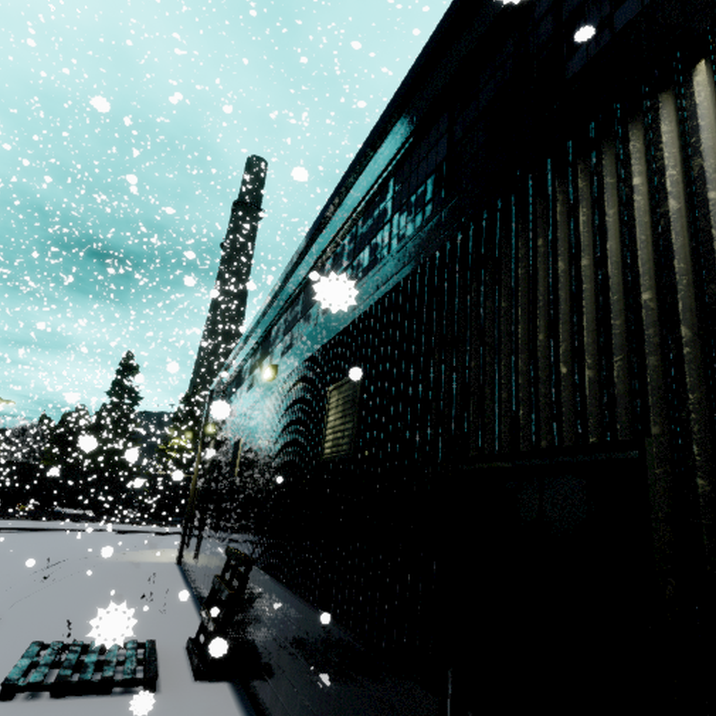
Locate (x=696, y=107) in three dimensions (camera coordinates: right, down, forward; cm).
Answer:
(162, -119, 223)

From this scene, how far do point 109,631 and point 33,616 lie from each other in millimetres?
10789

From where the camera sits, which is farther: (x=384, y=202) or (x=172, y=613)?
(x=172, y=613)

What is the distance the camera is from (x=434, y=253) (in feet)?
14.2

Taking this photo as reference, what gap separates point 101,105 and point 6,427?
180ft

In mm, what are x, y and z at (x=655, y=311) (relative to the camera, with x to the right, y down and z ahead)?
(1408, -214, 2160)

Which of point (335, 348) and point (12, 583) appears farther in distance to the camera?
point (12, 583)

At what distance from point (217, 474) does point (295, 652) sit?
32.7 ft

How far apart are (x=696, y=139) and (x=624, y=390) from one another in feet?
4.00

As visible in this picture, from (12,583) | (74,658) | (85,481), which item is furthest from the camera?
(85,481)

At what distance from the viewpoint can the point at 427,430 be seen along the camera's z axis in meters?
3.73

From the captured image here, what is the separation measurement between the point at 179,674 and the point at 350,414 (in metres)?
5.72

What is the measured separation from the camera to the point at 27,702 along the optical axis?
5.78m

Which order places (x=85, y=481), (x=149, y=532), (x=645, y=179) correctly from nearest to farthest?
(x=645, y=179)
(x=149, y=532)
(x=85, y=481)

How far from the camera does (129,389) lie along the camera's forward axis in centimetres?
5514

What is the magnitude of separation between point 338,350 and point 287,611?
3530 mm

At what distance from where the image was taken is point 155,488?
4597 centimetres

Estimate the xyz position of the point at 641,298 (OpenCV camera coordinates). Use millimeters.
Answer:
(1390, -285, 2244)

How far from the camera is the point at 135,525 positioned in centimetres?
3930

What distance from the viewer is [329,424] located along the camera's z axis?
230 inches

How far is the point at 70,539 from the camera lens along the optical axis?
86.5 ft

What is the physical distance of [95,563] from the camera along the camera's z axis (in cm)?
1698
